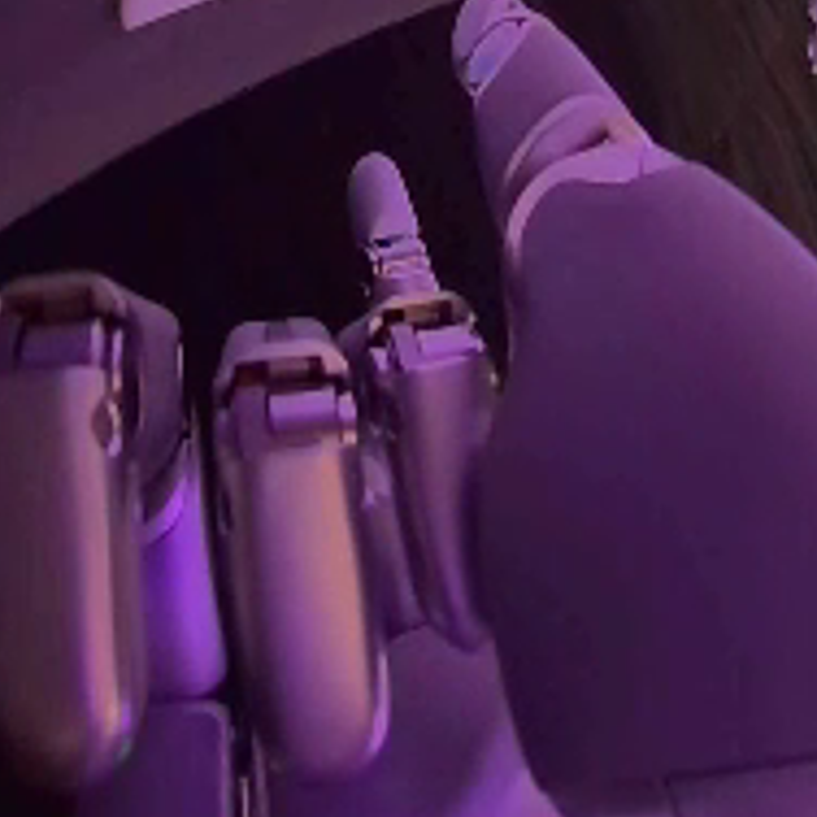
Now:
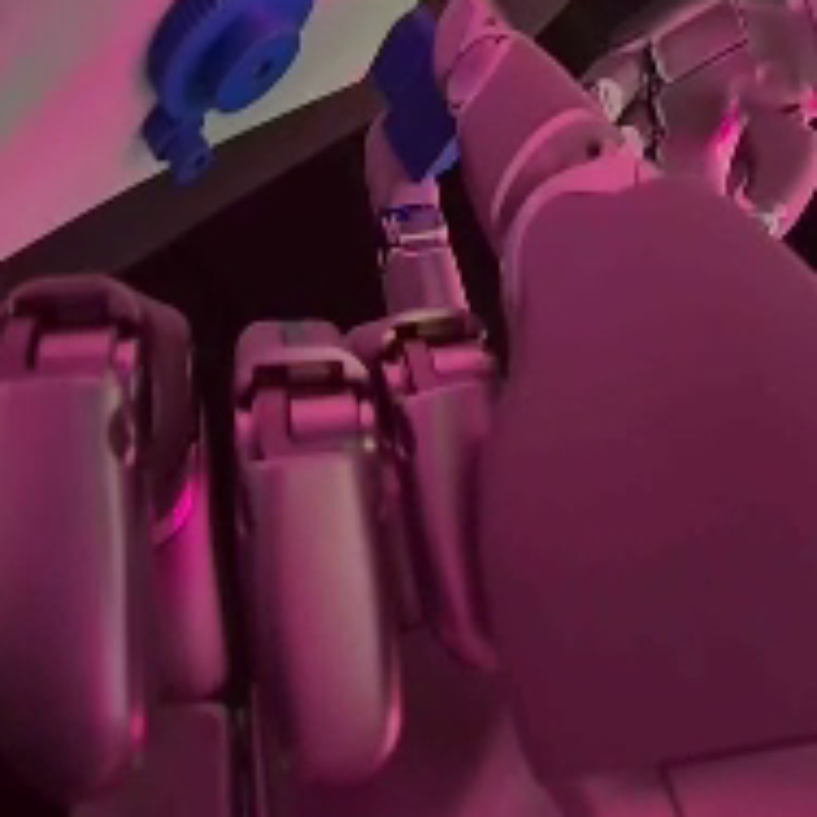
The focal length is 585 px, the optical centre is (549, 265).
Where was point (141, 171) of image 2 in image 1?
out of view
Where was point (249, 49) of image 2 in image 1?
out of view
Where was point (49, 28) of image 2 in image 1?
out of view
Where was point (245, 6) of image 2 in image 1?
out of view
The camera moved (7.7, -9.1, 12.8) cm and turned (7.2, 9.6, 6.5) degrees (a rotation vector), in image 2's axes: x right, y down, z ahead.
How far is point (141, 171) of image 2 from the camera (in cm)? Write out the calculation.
Match in image 1: out of view, so can't triangulate
Depth ≈ 19.7 cm
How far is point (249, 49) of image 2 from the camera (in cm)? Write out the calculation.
Match in image 1: out of view, so can't triangulate
Depth ≈ 16.0 cm
